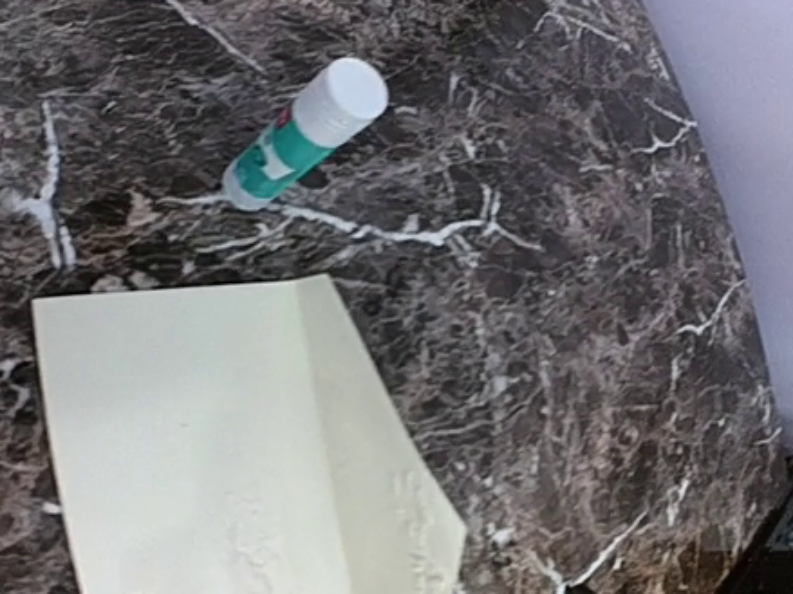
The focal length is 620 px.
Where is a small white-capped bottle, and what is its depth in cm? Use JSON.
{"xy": [342, 100], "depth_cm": 19.0}
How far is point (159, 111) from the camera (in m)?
0.250
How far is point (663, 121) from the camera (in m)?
0.528
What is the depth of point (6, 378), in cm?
19.4
